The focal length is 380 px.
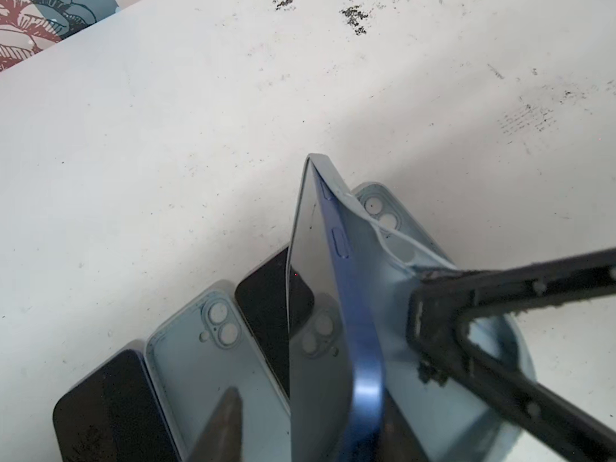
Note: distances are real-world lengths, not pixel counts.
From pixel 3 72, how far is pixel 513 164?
600mm

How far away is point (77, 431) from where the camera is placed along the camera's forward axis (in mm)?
282

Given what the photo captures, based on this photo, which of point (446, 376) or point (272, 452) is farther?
point (272, 452)

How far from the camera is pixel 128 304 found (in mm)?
321

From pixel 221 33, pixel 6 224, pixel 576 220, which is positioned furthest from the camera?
pixel 221 33

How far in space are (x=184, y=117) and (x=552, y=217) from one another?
0.347 metres

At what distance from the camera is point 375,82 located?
37.2cm

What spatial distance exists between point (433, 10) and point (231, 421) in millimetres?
435

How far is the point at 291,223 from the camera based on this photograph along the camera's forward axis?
32.6cm

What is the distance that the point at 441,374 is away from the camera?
0.351 ft

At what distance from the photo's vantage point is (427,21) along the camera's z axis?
39.4 cm

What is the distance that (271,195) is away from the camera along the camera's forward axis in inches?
13.39

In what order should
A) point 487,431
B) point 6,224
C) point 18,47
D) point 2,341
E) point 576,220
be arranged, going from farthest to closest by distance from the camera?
point 18,47
point 6,224
point 2,341
point 576,220
point 487,431

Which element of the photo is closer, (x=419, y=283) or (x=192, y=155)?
(x=419, y=283)

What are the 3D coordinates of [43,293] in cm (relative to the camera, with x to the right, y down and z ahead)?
(-23.1, 5.0, 33.7)

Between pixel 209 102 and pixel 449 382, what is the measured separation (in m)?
0.361

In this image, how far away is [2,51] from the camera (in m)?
0.467

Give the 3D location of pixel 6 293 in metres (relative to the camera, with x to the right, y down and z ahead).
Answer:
(-0.268, 0.051, 0.343)

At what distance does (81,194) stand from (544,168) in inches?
16.60

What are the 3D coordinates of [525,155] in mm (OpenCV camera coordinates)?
(181, -60, 319)

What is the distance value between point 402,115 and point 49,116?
0.394 metres

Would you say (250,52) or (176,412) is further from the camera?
(250,52)

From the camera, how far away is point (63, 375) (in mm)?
307
